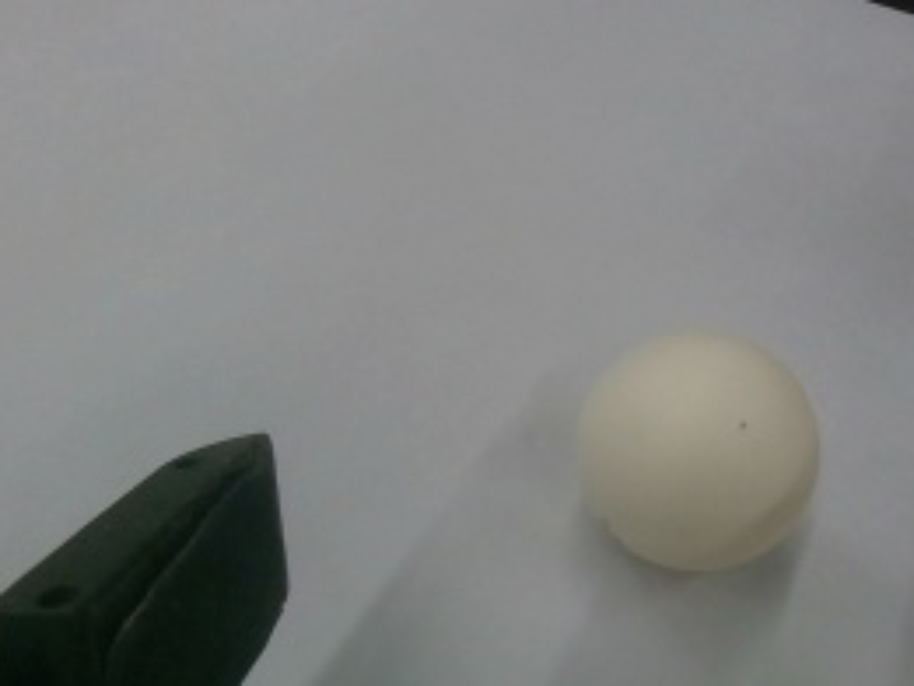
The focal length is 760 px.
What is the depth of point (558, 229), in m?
0.20
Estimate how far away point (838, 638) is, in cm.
13.0
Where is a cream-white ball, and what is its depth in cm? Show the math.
Pixel: (698, 453)
Edge pixels: (579, 453), (817, 453)
Apparent span = 817 - 579 = 238 px
Actual span ≈ 3.7 cm
Distance from the camera = focal length * actual span / apparent span = 760 * 3.7 / 238 = 11.8 cm
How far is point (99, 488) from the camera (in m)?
0.13
